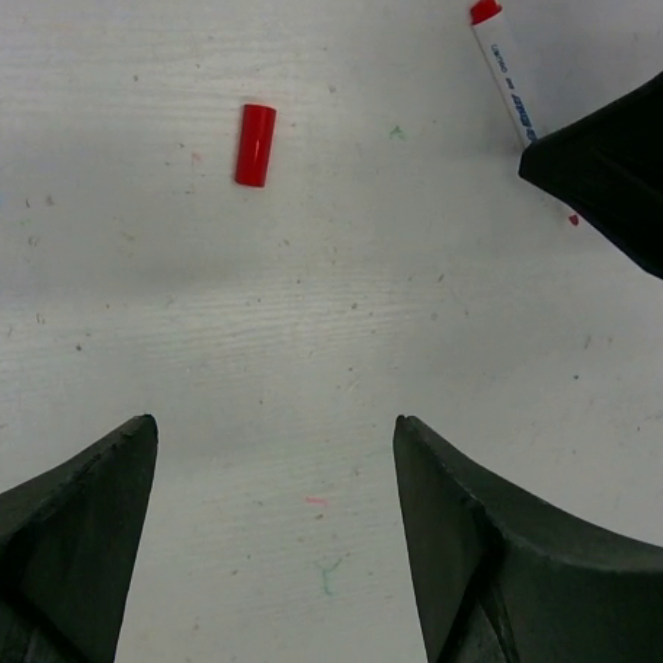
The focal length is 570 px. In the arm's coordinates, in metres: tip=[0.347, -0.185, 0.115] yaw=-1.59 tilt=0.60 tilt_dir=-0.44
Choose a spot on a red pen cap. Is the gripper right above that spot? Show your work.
Red pen cap: at (258, 121)
Where the gripper would land: (227, 317)
Offset right in the image ≈ 0.012 m
Offset up in the image ≈ 0.079 m
Image right, in the arm's axes = (cos(yaw), sin(yaw)) = (cos(-1.59), sin(-1.59)) = (-0.019, -1.000)
Image up, in the arm's axes = (-sin(yaw), cos(yaw)) = (1.000, -0.019)
Move = offset right × image right + offset up × image up = 0.012 × (-0.019, -1.000) + 0.079 × (1.000, -0.019) = (0.079, -0.014) m
Goal = tip + move = (0.347, -0.185) + (0.079, -0.014) = (0.426, -0.199) m
Length of the move = √(0.079² + (-0.014)²) = 0.080 m
Lined up (within 0.02 m)? 0.080 ≥ 0.02, so no
